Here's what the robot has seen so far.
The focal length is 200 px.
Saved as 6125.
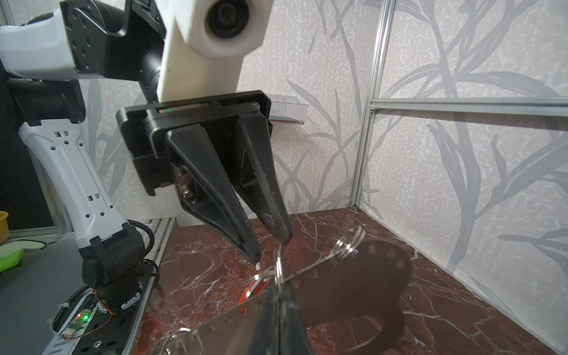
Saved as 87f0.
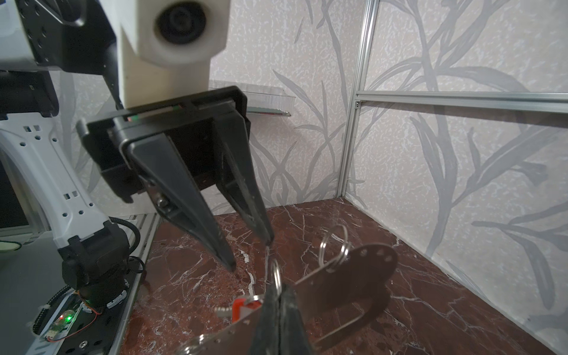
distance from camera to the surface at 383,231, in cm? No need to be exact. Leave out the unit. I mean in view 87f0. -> 65
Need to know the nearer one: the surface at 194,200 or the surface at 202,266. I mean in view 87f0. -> surface at 194,200
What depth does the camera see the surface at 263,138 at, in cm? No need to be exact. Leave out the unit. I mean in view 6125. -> 13
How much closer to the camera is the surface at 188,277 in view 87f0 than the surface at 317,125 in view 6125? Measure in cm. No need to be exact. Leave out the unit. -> 29
